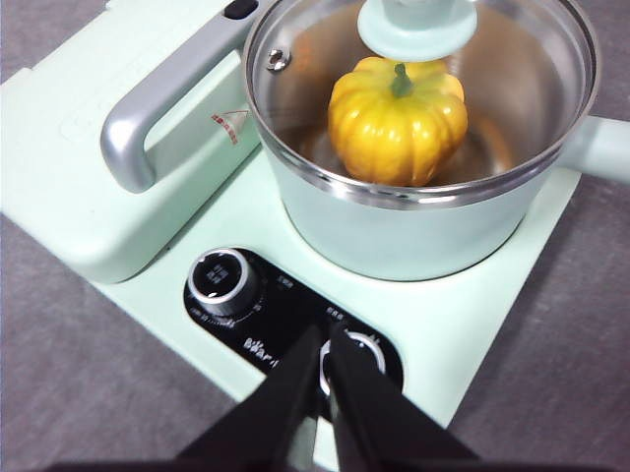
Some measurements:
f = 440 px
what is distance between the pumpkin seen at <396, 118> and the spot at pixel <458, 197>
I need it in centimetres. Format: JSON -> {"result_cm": 8.1}
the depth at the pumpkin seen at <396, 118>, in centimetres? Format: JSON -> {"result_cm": 23.7}
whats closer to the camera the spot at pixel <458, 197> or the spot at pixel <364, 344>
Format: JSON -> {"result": "spot at pixel <458, 197>"}
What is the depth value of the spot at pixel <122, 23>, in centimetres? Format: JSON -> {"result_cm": 33.0}
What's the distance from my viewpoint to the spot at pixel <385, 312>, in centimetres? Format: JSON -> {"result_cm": 24.1}
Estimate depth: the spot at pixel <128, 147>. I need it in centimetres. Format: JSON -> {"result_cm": 23.3}
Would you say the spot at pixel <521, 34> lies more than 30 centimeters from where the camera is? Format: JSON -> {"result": false}
